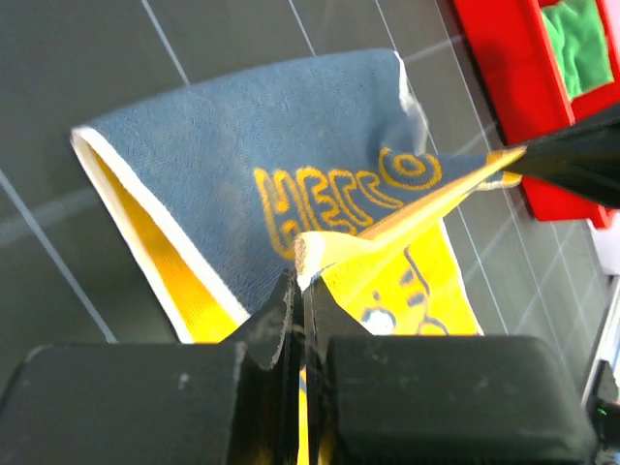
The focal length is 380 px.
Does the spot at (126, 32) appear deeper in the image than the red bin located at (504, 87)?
no
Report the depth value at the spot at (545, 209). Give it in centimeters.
47.8 cm
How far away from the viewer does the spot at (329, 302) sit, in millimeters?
109 mm
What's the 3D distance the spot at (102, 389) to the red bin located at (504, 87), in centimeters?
50.0 cm
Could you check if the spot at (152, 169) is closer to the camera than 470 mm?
yes
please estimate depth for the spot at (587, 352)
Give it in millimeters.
572 mm
